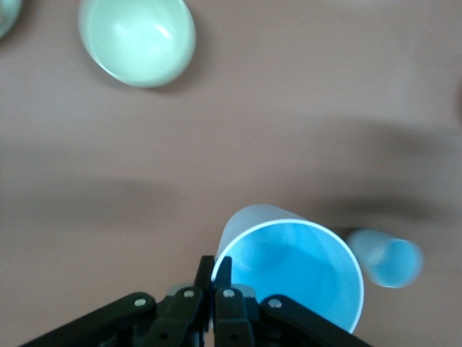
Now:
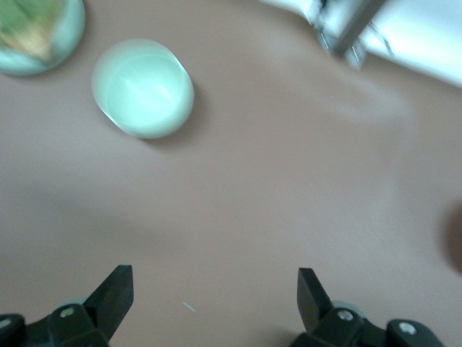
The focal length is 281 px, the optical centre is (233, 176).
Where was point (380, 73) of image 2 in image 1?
out of view
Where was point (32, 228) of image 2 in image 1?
[78, 212]
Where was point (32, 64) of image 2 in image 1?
out of view
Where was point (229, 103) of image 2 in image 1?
[232, 25]
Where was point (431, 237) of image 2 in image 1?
[450, 113]
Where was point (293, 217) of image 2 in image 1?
[323, 130]
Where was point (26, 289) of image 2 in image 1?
[97, 265]
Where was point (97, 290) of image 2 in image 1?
on the gripper
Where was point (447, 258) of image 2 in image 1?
out of view
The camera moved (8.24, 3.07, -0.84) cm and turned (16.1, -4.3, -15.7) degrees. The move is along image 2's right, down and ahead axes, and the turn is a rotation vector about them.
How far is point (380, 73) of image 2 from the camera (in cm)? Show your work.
Match in image 1: out of view, so can't triangulate
Estimated depth: about 48.3 cm
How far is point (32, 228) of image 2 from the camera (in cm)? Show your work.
Match in image 1: (78, 212)
Lens distortion: small
Without the rotation = (78, 212) rotated by (-16.1, 4.3, 15.7) degrees = (82, 250)
Parallax in x = 82 - 32 = 50 px
Pixels from centre = 82 - 233 = -151 px
Depth = (focal length * move right - pixels from centre * move ahead) / parallax = (281 * 8.24 - (-151) * (-0.84)) / 50 = (2315.44 - 126.84) / 50 = 2188.6 / 50 = 43.8 cm
